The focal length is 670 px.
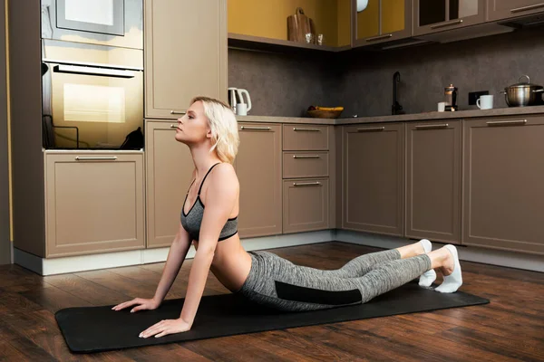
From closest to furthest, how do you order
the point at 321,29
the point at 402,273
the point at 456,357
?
the point at 456,357, the point at 402,273, the point at 321,29

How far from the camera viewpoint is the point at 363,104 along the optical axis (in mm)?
5586

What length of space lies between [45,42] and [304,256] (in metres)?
2.08

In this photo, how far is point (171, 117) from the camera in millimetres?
4238

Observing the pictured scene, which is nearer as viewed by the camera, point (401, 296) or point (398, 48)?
point (401, 296)

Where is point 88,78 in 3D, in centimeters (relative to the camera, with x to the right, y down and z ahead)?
(-107, -60, 388)

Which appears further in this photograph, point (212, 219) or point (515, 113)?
point (515, 113)

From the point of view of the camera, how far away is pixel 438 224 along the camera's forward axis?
171 inches

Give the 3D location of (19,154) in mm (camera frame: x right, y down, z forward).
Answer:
(-1565, -166, 4137)

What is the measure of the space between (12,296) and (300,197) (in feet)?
7.63

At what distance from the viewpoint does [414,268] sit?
2881 millimetres

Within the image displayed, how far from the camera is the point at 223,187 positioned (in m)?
2.42

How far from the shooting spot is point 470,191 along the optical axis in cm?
414

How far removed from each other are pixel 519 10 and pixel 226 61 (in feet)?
6.14

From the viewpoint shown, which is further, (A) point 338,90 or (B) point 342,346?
(A) point 338,90

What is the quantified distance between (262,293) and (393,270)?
61cm

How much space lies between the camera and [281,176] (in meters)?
4.86

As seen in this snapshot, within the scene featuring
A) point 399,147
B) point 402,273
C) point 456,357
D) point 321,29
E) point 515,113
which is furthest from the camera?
point 321,29

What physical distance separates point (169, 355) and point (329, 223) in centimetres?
307

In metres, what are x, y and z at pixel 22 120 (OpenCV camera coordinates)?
(-1.52, -0.37, 4.06)

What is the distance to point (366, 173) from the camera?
4887mm

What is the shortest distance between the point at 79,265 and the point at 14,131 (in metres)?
0.99

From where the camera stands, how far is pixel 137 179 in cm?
411
